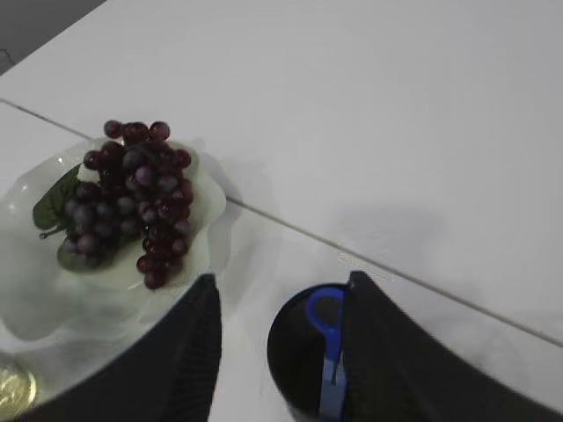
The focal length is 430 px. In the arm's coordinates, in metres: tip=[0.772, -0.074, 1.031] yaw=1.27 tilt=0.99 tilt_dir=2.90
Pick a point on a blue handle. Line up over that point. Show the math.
Blue handle: pixel (331, 331)
Where the gripper would land: (301, 400)
Error right in the picture ≈ 0.022 m
Error up in the picture ≈ 0.030 m
Picture right, in the arm's axes = (cos(yaw), sin(yaw)) = (cos(1.27), sin(1.27)) = (0.296, 0.955)
Picture up, in the arm's axes = (-sin(yaw), cos(yaw)) = (-0.955, 0.296)
Move = error right × picture right + error up × picture up = 0.022 × (0.296, 0.955) + 0.030 × (-0.955, 0.296) = (-0.022, 0.030) m
New position = tip + move = (0.772, -0.074) + (-0.022, 0.030) = (0.750, -0.044) m
Distance to move = √((-0.022)² + 0.030²) = 0.037 m
Lined up before moving (within 0.02 m)? 0.037 ≥ 0.02, so no
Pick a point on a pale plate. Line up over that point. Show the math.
Pale plate: pixel (67, 321)
Where the gripper would land: (301, 400)
Error right in the picture ≈ -0.183 m
Error up in the picture ≈ 0.060 m
Picture right, in the arm's axes = (cos(yaw), sin(yaw)) = (cos(1.27), sin(1.27)) = (0.296, 0.955)
Picture up, in the arm's axes = (-sin(yaw), cos(yaw)) = (-0.955, 0.296)
Move = error right × picture right + error up × picture up = -0.183 × (0.296, 0.955) + 0.060 × (-0.955, 0.296) = (-0.111, -0.157) m
New position = tip + move = (0.772, -0.074) + (-0.111, -0.157) = (0.661, -0.231) m
Distance to move = √((-0.111)² + (-0.157)²) = 0.192 m
Lined up before moving (within 0.02 m)? 0.192 ≥ 0.02, so no
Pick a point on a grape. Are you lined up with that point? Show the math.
Grape: pixel (89, 243)
Where the gripper would land: (301, 400)
Error right in the picture ≈ -0.190 m
Error up in the picture ≈ 0.137 m
Picture right, in the arm's axes = (cos(yaw), sin(yaw)) = (cos(1.27), sin(1.27)) = (0.296, 0.955)
Picture up, in the arm's axes = (-sin(yaw), cos(yaw)) = (-0.955, 0.296)
Move = error right × picture right + error up × picture up = -0.190 × (0.296, 0.955) + 0.137 × (-0.955, 0.296) = (-0.187, -0.141) m
New position = tip + move = (0.772, -0.074) + (-0.187, -0.141) = (0.585, -0.215) m
Distance to move = √((-0.187)² + (-0.141)²) = 0.234 m
Lined up (within 0.02 m)? 0.234 ≥ 0.02, so no
